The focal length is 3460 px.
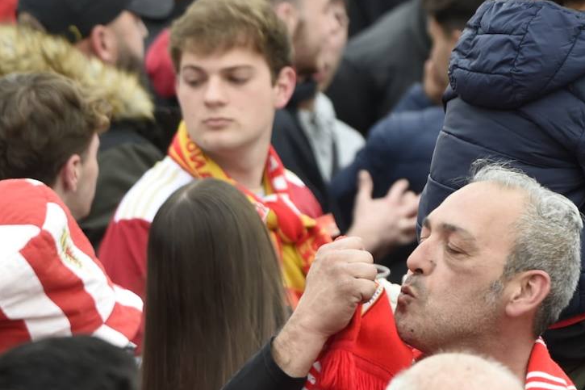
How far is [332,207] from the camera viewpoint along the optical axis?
13923 millimetres

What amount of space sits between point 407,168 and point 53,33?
4.79 ft

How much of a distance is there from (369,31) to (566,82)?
813cm

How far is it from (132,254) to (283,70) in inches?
58.1

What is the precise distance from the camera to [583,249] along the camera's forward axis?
907 cm

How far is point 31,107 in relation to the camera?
35.2 feet

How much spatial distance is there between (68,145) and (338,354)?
8.83 feet

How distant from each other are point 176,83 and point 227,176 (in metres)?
0.90

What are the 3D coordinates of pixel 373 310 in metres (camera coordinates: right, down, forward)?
(0.20, 0.29, 8.56)

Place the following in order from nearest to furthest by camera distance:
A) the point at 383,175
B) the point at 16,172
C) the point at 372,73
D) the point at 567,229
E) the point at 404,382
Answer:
the point at 404,382 → the point at 567,229 → the point at 16,172 → the point at 383,175 → the point at 372,73

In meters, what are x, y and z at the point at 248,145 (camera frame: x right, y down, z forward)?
(-0.16, -0.17, 12.30)

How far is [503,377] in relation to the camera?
740 cm

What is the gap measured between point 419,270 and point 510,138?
0.59 metres

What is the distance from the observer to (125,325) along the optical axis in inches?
376

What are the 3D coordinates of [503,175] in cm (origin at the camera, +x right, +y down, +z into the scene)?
(54, -5, 880)

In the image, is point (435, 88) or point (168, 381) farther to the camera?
point (435, 88)

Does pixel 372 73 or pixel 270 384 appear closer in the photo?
pixel 270 384

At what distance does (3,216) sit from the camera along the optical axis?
9.15 metres

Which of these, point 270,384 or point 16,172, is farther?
point 16,172

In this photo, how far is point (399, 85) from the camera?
16.5m

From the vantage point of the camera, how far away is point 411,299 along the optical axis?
339 inches

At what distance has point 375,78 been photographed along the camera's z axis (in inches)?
658

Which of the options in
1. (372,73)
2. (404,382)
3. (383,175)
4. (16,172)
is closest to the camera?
(404,382)
